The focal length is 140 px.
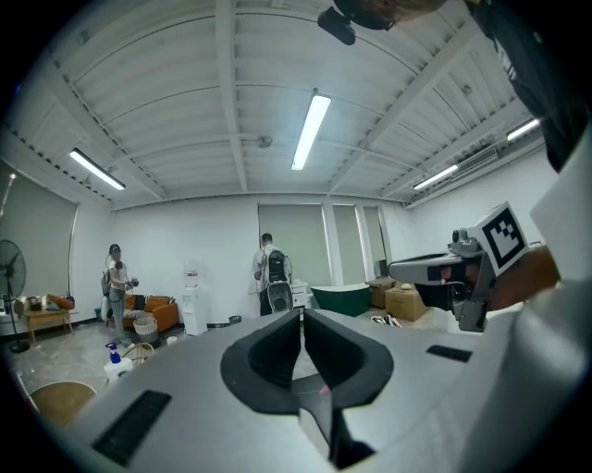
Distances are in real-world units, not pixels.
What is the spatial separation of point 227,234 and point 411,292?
133.28 inches

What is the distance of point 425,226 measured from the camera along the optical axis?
3.489 metres

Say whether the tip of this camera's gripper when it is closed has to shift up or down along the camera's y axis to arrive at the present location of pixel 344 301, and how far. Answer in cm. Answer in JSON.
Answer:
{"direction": "down", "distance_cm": 107.4}

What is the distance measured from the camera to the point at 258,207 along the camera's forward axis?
2935 mm

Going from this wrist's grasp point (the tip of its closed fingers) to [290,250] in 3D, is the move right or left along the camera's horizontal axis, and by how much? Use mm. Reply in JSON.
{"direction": "left", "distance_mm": 139}

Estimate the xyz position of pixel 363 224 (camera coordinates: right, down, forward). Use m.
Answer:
(1.706, -0.323, 3.393)

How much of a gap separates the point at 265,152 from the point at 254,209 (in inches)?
48.01

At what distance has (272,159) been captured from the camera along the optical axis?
212.0cm

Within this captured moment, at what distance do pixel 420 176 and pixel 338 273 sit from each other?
3089 mm

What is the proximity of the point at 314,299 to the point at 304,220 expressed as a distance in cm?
172.4

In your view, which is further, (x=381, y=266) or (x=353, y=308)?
(x=381, y=266)

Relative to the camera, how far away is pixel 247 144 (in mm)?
1726

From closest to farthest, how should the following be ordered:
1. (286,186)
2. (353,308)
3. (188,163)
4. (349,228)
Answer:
1. (188,163)
2. (353,308)
3. (286,186)
4. (349,228)

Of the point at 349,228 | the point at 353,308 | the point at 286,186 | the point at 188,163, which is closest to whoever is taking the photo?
the point at 188,163

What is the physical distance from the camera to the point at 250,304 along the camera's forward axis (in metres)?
2.080

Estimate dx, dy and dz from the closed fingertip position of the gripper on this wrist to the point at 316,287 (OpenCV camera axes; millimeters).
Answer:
(366, 905, 2425)

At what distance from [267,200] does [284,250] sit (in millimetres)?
1150

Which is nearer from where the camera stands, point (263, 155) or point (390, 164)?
point (263, 155)

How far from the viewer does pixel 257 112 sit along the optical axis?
1250mm

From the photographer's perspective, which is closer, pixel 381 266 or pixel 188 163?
pixel 188 163

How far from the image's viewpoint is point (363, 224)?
3.400m

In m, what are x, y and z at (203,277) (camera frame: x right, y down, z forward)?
(-1.751, 0.760, 2.284)

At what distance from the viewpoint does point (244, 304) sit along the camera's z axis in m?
2.395

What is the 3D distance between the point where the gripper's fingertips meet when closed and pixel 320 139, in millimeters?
1996

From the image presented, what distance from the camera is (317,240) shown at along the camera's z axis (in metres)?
3.124

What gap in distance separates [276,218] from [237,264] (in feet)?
4.133

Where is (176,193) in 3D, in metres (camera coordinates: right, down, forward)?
(-2.528, -0.922, 2.302)
